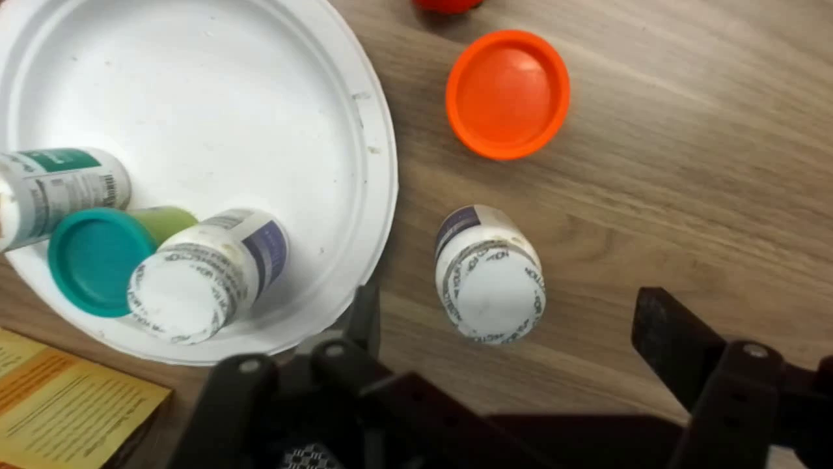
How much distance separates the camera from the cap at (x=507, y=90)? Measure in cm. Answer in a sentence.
Along the camera's viewing axis, the cap at (x=507, y=90) is 20.0 cm out.
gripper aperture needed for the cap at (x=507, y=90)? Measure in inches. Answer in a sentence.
The span of the cap at (x=507, y=90) from edge to edge is 2.0 in.
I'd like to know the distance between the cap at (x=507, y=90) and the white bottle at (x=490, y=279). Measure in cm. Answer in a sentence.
From the cap at (x=507, y=90) to the white bottle at (x=490, y=279) it is 8.0 cm.
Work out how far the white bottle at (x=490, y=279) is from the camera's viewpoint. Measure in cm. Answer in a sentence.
Seen from the camera, the white bottle at (x=490, y=279) lies at a depth of 18.4 cm.
